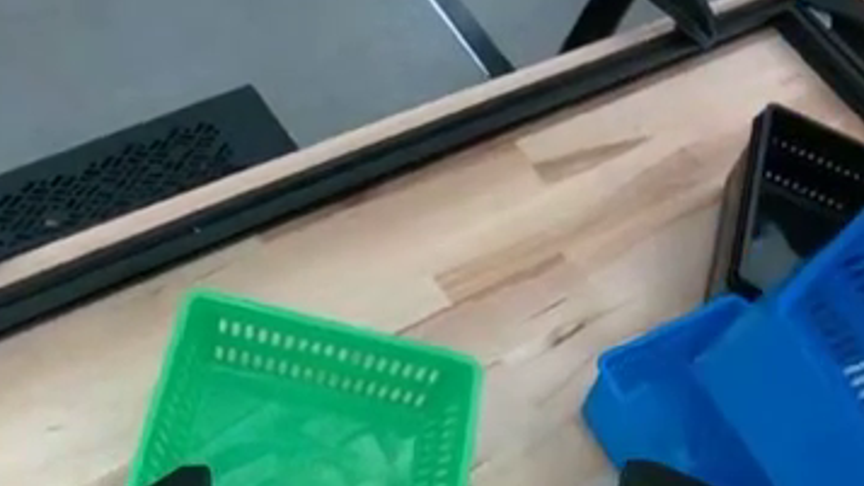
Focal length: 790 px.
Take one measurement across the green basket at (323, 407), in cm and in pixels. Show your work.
Physical span ≈ 15.5 cm
Edges: (155, 396), (465, 473)
Span in pixels = √((465 - 155)² + (473 - 396)²) = 319 px
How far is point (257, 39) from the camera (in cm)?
171.4
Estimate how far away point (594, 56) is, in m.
0.589
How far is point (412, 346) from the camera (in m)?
0.404
